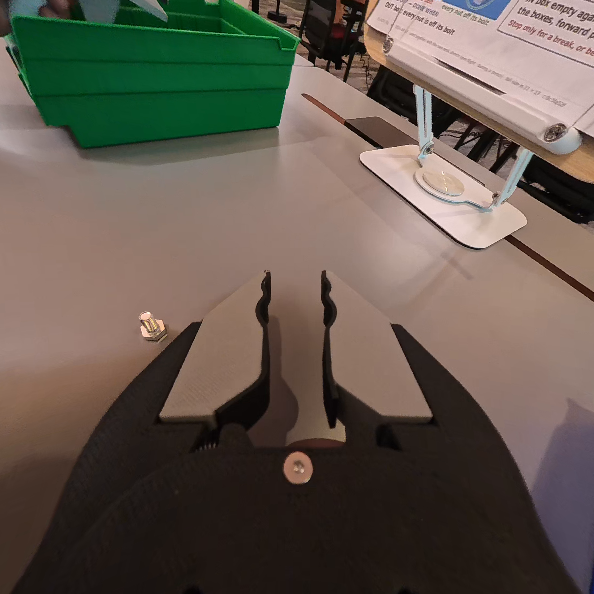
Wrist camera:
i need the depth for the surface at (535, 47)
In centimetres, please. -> About 19.7 cm
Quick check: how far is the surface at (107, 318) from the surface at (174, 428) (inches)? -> About 6.0 in
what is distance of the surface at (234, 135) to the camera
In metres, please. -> About 0.355 m
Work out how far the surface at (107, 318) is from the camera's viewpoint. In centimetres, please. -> About 17.3 cm
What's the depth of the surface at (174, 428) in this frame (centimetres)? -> About 6.1 cm
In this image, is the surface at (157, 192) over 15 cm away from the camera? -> Yes
